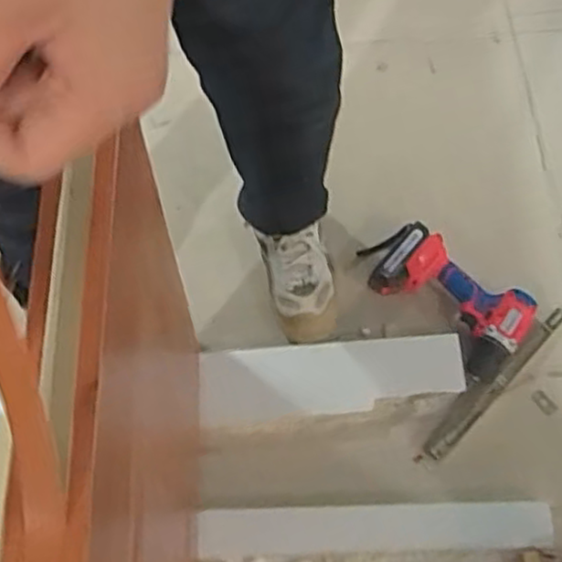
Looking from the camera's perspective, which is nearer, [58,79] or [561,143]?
[58,79]

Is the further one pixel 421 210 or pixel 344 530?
pixel 421 210

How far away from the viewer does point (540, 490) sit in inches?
39.49

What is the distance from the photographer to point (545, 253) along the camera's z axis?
111.8 cm

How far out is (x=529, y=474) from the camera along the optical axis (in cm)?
101.2

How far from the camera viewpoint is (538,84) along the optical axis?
4.054 feet

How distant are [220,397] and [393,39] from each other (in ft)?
2.36

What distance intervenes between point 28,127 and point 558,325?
3.230 ft

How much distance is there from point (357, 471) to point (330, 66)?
1.919 ft

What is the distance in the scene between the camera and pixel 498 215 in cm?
115.4

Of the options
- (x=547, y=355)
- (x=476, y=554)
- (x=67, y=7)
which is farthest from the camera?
(x=547, y=355)

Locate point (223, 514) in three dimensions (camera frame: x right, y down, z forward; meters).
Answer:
(-0.078, 0.323, 1.008)

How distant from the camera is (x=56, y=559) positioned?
13.66 inches

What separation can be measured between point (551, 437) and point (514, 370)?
11.0cm

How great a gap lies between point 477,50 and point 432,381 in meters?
0.64

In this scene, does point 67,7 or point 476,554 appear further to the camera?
point 476,554

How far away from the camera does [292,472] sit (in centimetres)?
103.4

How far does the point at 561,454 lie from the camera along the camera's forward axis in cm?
102.6

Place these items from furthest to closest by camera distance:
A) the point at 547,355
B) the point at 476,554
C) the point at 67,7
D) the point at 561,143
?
the point at 561,143
the point at 547,355
the point at 476,554
the point at 67,7

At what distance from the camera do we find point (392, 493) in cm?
102.5

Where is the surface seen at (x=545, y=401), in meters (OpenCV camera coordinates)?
(0.401, 0.183, 1.056)

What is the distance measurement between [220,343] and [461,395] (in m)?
0.38

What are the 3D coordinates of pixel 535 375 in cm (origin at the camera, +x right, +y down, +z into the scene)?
(39.1, 14.5, 107.0)
